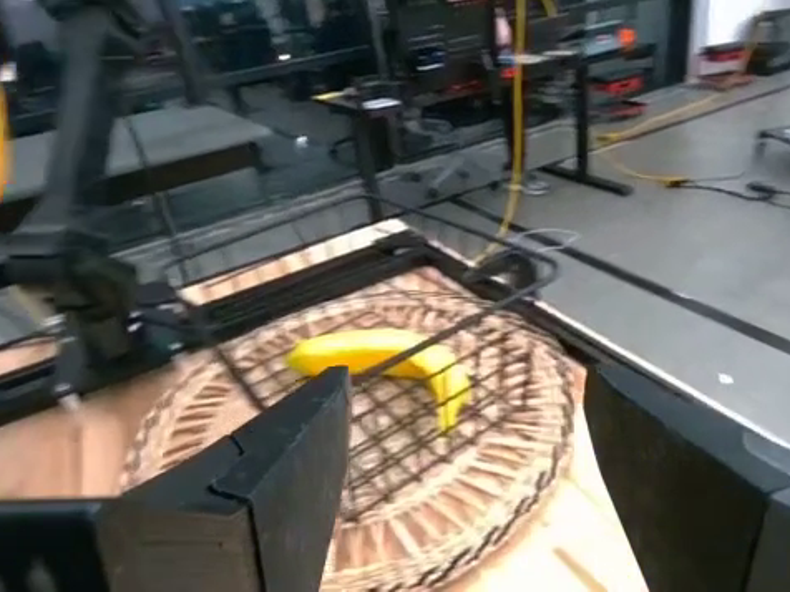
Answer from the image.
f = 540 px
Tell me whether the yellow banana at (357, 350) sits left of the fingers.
yes
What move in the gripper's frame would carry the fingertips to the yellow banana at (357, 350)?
72 mm to the left; 158 mm down; 330 mm forward
